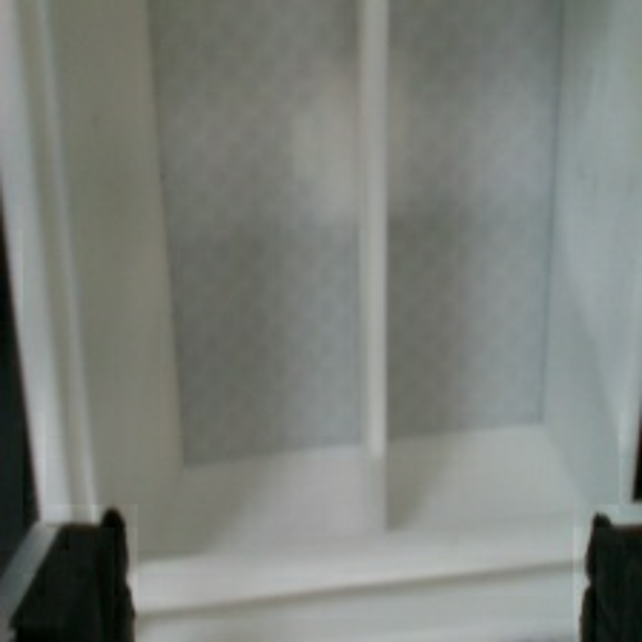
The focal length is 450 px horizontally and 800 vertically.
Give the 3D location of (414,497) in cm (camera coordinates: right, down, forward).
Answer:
(3.2, 3.7, 16.3)

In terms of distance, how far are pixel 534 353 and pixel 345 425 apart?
0.066 metres

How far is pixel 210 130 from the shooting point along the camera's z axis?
143mm

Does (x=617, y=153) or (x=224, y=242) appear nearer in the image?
(x=617, y=153)

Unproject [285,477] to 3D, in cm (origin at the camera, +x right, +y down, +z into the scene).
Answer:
(-1.4, 3.3, 16.2)

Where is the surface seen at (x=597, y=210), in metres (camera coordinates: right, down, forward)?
(0.080, -0.017, 0.134)

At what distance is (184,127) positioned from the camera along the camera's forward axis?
0.143 metres

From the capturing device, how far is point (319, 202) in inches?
5.79

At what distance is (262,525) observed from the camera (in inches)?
6.43

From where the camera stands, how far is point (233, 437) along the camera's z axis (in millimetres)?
159

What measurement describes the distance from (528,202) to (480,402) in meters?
0.041

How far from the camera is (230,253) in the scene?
0.490 feet

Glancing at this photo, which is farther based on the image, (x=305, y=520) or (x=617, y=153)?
(x=305, y=520)

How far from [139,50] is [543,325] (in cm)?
13.8

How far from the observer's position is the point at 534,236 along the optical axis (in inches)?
5.87

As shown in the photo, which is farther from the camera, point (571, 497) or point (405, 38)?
point (571, 497)

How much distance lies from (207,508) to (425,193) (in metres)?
0.098

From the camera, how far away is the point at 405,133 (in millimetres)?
143

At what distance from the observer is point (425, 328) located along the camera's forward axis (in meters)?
0.154

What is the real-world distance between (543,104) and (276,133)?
8.4 cm
